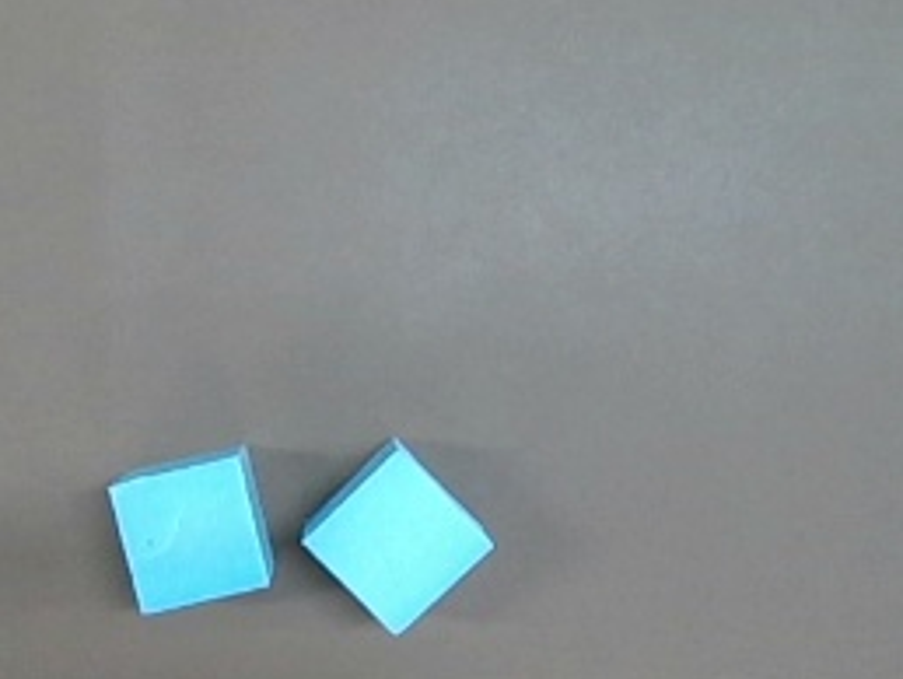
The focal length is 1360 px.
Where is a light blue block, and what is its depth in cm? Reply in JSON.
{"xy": [393, 533], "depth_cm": 60.0}
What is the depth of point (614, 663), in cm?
65.7
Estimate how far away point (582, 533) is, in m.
0.648
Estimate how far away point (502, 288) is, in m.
0.630
